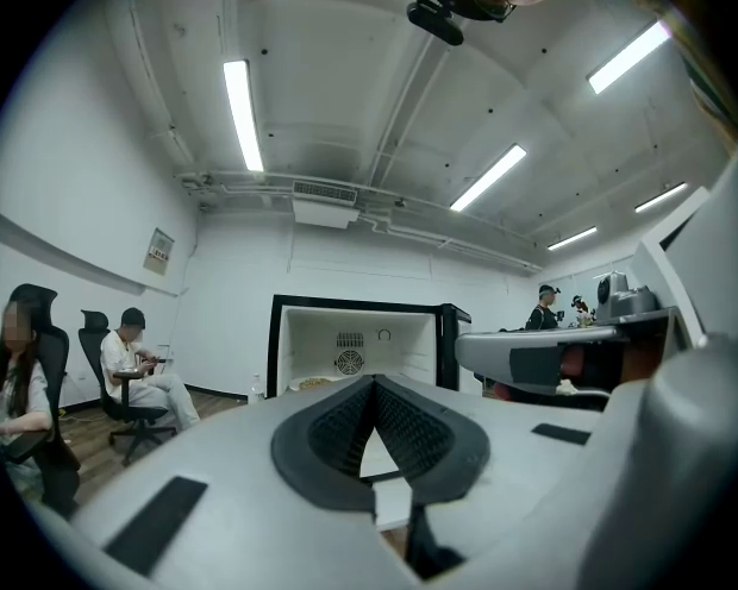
### Tell me how far into the scene the surface at (330,206) sits, measured from the camera. In centimetres, please.
Approx. 227 cm.

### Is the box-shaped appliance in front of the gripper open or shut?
It is open, with its pale interior showing.

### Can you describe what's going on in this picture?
A fisheye view past a black-fingered gripper shows an open microwave-like appliance in a white room, with people seated on office chairs at the left and more people in the background at the right.

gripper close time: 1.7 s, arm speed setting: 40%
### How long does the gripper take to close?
The gripper takes 1.7 s to close.

### Work out whether the point at (356,339) or the point at (310,382) is the more distant one.
The point at (356,339).

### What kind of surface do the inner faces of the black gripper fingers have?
They have a textured surface with a repeating raised pattern.

### What's the distance between the surface at (261,345) and the point at (356,339) (centimetres)?
Approx. 233 cm.

